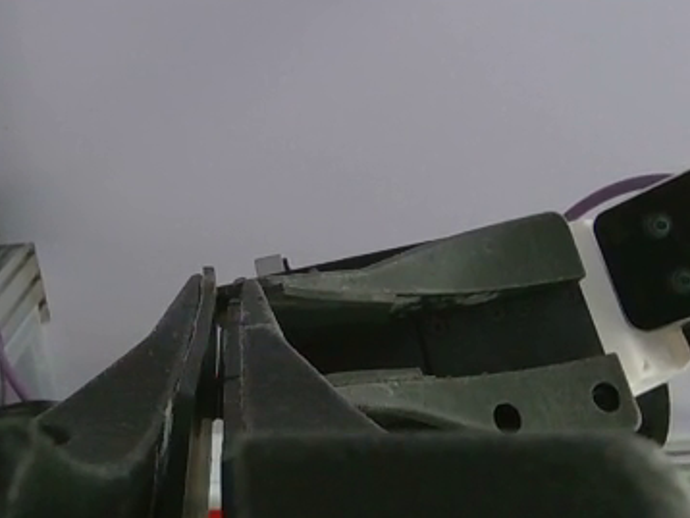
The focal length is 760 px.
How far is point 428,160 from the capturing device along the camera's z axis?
2.398ft

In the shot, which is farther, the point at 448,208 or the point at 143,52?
the point at 448,208

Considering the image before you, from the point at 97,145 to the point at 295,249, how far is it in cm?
22.1

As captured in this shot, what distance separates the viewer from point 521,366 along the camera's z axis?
0.23 metres

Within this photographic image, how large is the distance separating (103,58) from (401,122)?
28.7 centimetres

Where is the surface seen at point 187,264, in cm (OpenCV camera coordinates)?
(-16.1, 0.6, 76.4)

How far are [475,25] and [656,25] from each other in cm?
16.0

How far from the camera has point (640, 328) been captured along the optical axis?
24.6 centimetres

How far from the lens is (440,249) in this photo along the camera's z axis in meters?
0.21

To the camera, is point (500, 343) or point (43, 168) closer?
point (500, 343)

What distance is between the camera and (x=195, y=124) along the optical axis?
0.70 meters

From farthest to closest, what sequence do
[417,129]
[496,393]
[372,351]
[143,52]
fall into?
1. [417,129]
2. [143,52]
3. [372,351]
4. [496,393]

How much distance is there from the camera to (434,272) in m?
0.20

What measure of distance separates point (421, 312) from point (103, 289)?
2.010ft

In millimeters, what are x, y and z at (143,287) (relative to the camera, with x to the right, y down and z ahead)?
(-210, 30, 772)

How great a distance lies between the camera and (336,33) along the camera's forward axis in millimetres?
677

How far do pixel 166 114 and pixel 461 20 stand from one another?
0.28 m

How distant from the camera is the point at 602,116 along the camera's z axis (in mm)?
721

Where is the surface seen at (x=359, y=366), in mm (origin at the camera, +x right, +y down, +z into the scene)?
(4, 31, 225)

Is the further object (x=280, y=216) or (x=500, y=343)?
(x=280, y=216)

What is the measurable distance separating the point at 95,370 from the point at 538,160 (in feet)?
1.67

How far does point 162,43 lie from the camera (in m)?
0.67

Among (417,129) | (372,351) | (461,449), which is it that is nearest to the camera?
(461,449)
